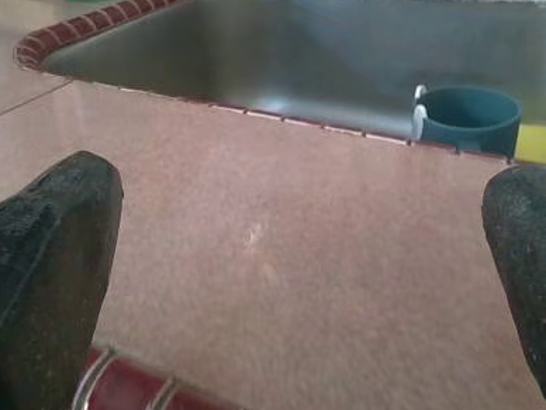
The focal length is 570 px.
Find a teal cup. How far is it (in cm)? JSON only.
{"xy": [465, 117], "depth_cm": 45.7}
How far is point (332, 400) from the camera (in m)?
0.128
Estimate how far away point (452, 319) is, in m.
0.149
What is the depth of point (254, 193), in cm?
20.6
